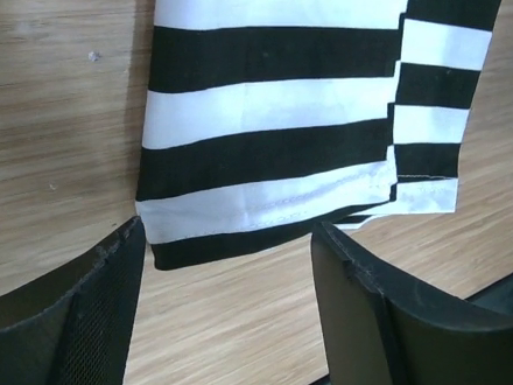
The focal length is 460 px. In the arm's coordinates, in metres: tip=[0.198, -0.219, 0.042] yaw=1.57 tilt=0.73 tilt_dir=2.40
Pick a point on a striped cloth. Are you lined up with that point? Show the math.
Striped cloth: pixel (324, 15)
Spot straight below the gripper: (204, 205)
Offset right in the image ~ 0.054 m
Offset up in the image ~ 0.064 m
Image right, in the arm's axes = (cos(yaw), sin(yaw)) = (cos(1.57), sin(1.57)) = (0.001, 1.000)
Image up, in the arm's axes = (-sin(yaw), cos(yaw)) = (-1.000, 0.001)
Move = offset right * image right + offset up * image up = 0.054 * (0.001, 1.000) + 0.064 * (-1.000, 0.001) = (-0.064, 0.054) m
Goal = tip + move = (0.198, -0.219) + (-0.064, 0.054) = (0.134, -0.165) m
Distance to move = sqrt((-0.064)**2 + 0.054**2) = 0.084 m
Lined up (within 0.02 m)? 0.084 >= 0.02, so no
